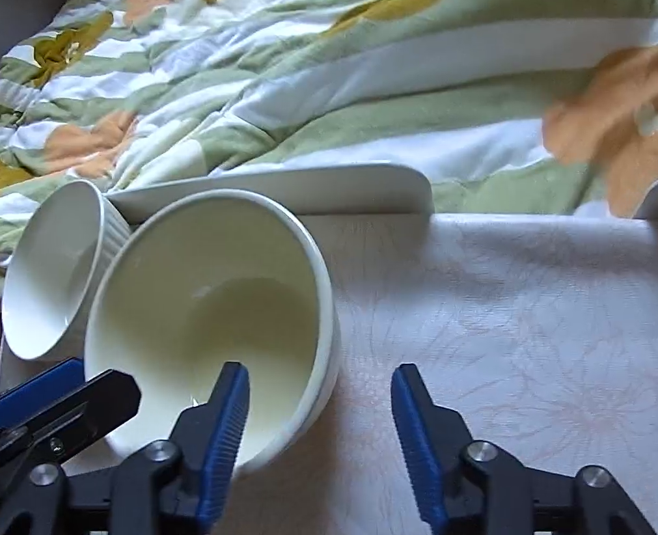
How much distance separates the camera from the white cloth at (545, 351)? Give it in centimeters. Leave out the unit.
14.4
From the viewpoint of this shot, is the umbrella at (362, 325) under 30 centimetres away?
Not in view
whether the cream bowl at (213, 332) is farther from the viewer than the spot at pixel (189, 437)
Yes
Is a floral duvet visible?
Yes
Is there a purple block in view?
No
